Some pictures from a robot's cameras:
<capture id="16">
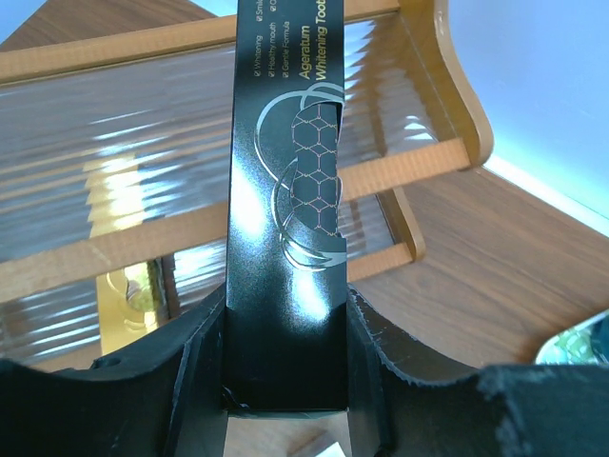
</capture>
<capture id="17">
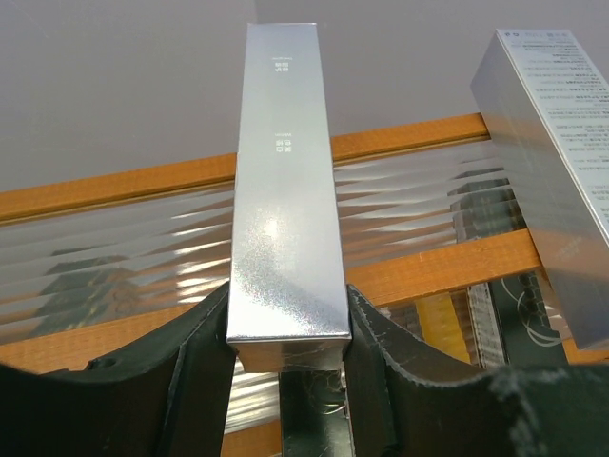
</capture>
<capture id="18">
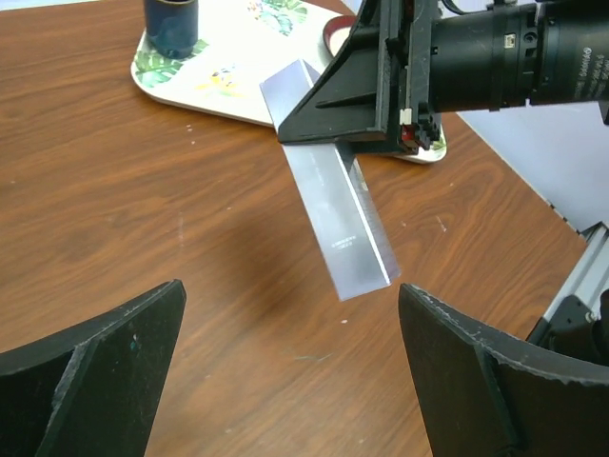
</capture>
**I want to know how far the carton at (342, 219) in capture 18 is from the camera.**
0.253 m

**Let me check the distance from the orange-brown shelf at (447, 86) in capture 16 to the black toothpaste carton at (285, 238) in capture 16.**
0.181 m

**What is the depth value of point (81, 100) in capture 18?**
0.417 m

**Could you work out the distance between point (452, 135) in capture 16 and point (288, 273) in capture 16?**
0.179 m

